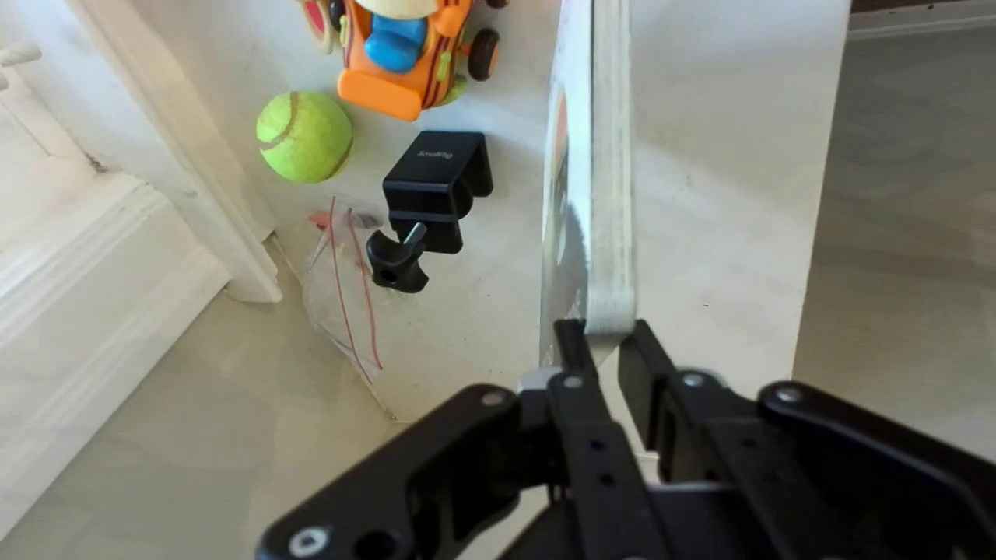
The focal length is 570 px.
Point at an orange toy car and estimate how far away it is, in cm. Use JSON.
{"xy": [404, 58], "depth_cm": 31.2}
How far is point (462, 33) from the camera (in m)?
0.341
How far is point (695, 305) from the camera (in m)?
0.456
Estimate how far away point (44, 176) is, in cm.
41.4
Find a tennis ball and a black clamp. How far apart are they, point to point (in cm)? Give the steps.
Tennis ball: pixel (304, 135), depth ~ 38.8 cm
Black clamp: pixel (436, 183), depth ~ 36.1 cm
Difference across the image ~ 10.0 cm
Depth difference = 38.8 - 36.1 = 2.7 cm
Straight-line distance = sqrt(difference across the image**2 + depth difference**2) = sqrt(10.0**2 + 2.7**2) = 10.4 cm
